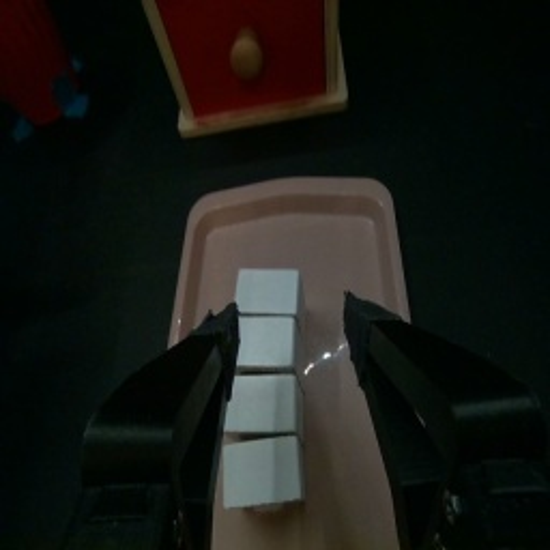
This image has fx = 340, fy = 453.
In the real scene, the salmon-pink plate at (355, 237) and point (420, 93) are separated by 4.9 inches, point to point.
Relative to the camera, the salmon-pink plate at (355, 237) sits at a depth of 9.6 inches.
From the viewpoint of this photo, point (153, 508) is 2.7 inches away.
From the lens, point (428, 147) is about 10.3 inches away.
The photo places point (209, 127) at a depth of 11.9 inches.
